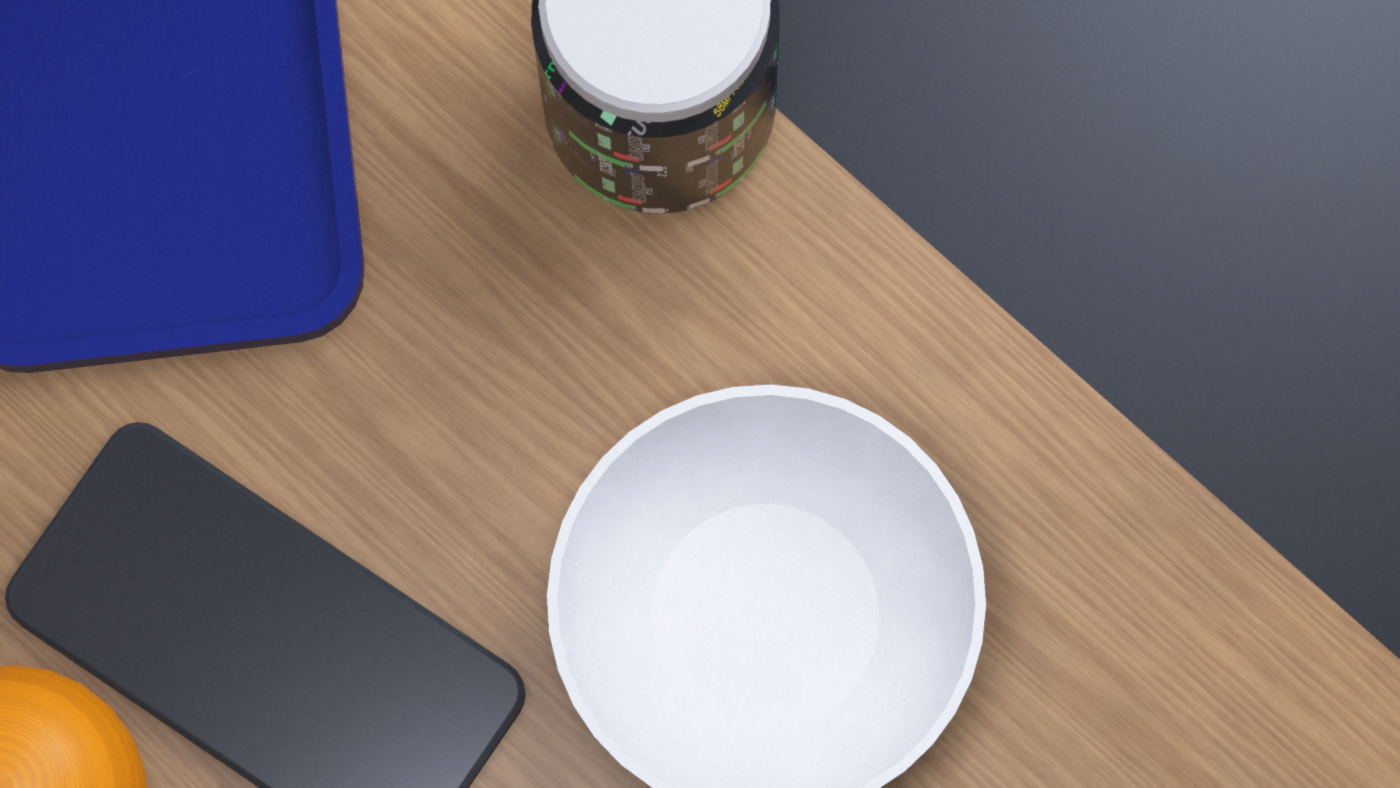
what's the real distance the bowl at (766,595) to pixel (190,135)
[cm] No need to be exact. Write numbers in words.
Twenty-two centimetres.
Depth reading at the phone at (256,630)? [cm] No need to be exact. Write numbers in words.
One hundred forty-seven centimetres.
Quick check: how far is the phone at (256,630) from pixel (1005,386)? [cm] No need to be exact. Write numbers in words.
Twenty-three centimetres.
